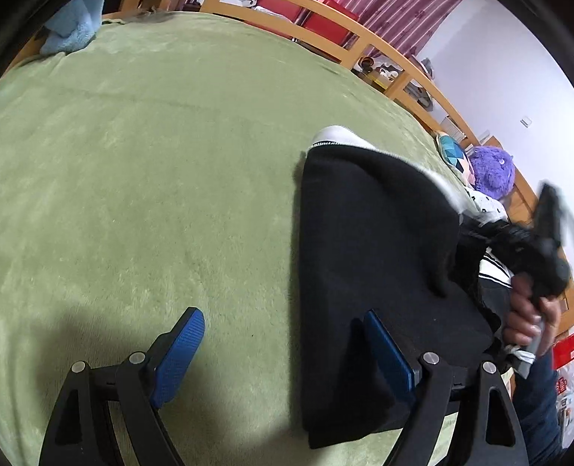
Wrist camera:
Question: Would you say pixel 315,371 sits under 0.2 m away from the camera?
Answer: yes

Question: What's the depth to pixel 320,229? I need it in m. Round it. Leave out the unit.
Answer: 0.15

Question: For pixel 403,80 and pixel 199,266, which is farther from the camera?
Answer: pixel 403,80

